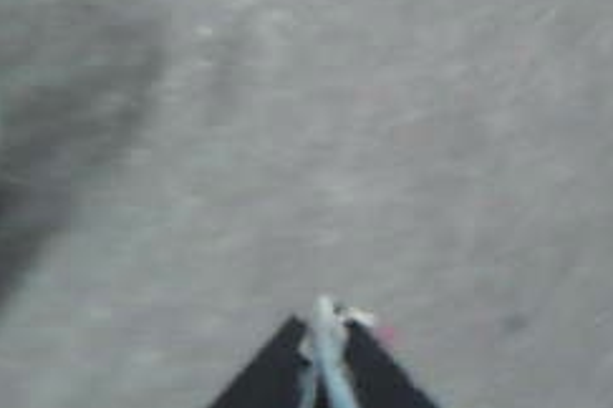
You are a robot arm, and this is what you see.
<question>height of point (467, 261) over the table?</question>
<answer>Approximately 0 cm</answer>
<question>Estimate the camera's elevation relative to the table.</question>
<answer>Approximately 21 cm</answer>
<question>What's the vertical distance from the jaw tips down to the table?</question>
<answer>Approximately 12 cm</answer>
